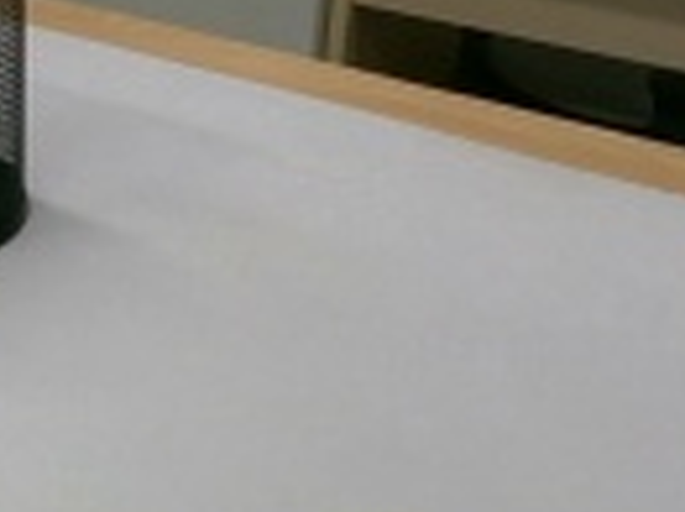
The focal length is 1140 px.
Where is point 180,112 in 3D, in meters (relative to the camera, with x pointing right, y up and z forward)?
(-0.065, 0.058, 0.453)

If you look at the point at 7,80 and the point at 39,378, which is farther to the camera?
the point at 7,80

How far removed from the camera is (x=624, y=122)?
2.01m

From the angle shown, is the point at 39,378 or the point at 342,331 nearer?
the point at 39,378

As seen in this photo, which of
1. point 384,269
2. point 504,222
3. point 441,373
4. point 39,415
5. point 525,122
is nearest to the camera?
point 39,415

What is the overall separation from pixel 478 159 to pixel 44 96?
173 mm

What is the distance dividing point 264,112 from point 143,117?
4.9 centimetres

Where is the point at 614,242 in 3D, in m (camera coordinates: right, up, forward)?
(0.086, 0.005, 0.398)

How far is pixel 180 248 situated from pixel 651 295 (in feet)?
0.47

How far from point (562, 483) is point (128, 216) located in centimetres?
16.4

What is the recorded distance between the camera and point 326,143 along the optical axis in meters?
0.44

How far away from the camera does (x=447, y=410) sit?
302 mm

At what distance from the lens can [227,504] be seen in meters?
0.26

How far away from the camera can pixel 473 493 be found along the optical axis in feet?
0.90

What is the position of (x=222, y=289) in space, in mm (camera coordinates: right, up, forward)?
(-37, -10, 341)

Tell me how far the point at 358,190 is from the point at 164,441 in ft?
0.52

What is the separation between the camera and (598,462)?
0.29 m

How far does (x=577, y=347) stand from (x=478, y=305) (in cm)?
3.1

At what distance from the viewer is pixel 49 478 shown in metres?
0.26

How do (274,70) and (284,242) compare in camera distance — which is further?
(274,70)

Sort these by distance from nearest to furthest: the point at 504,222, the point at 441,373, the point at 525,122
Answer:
the point at 441,373 → the point at 504,222 → the point at 525,122

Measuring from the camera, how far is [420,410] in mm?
302

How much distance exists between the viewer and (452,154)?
44.6 cm
